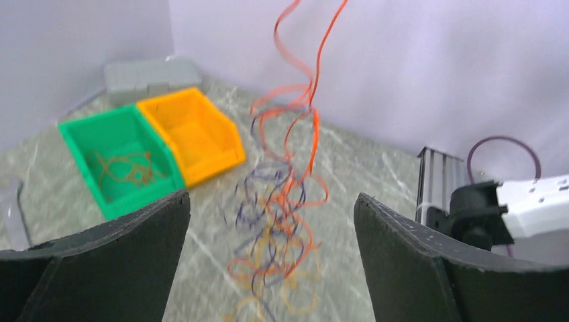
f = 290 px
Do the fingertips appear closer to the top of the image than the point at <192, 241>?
Yes.

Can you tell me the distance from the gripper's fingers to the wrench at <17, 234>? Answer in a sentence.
The wrench at <17, 234> is located 17.5 in from the end effector's fingertips.

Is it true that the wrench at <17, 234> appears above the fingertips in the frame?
No.

